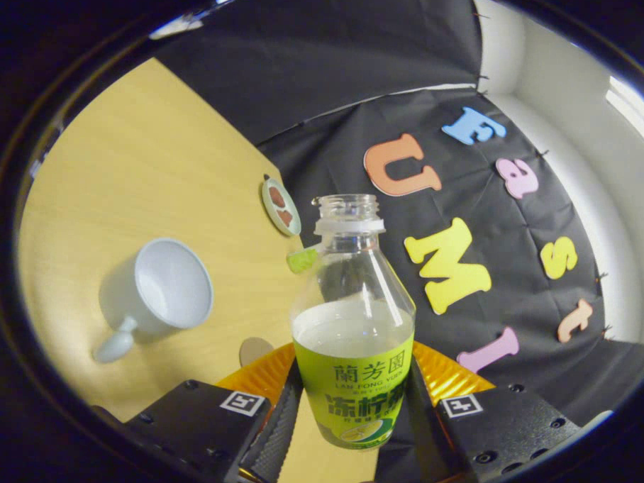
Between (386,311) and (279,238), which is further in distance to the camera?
(279,238)

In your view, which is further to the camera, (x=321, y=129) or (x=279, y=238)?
(x=321, y=129)

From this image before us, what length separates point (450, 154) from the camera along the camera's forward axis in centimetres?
87.4

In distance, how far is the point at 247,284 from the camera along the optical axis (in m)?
0.439

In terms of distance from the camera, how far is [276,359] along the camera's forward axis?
0.371 ft

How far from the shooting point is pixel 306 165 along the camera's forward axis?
0.938 meters

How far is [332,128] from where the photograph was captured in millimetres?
950

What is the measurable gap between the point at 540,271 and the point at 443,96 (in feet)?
3.951

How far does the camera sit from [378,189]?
34.76 inches

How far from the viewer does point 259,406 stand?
0.061 m

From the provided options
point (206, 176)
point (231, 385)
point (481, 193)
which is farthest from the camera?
point (481, 193)

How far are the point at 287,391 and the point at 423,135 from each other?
46.08 inches

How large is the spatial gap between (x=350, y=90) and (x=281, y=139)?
425 mm

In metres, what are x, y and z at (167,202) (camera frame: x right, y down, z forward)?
(-0.247, -0.071, 0.291)

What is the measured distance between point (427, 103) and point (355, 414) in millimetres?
1370

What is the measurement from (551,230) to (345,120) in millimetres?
1182

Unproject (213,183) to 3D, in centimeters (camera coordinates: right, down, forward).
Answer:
(-24.7, -14.9, 45.7)

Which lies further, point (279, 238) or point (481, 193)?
point (481, 193)

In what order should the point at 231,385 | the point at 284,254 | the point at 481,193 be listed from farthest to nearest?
1. the point at 481,193
2. the point at 284,254
3. the point at 231,385

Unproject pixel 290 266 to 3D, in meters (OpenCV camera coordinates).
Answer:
(-0.090, 0.079, 0.639)

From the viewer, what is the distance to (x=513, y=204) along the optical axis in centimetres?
75.9

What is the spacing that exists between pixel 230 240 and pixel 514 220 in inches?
42.71

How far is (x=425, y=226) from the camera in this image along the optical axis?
2.735ft
